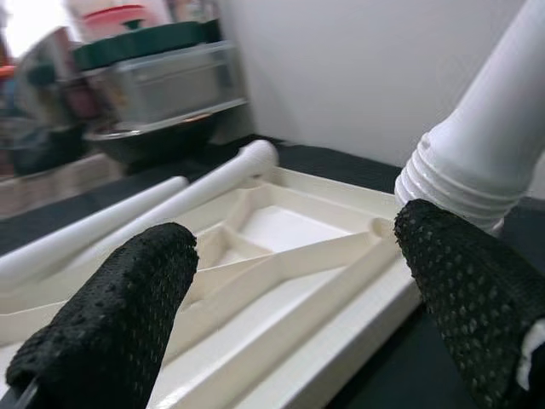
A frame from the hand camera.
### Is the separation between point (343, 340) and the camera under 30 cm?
yes

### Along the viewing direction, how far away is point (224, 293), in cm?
28 cm

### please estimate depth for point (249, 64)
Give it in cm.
76 cm

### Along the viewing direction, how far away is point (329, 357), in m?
0.21 m

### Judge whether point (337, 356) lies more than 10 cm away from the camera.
yes

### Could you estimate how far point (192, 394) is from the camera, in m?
0.20 m

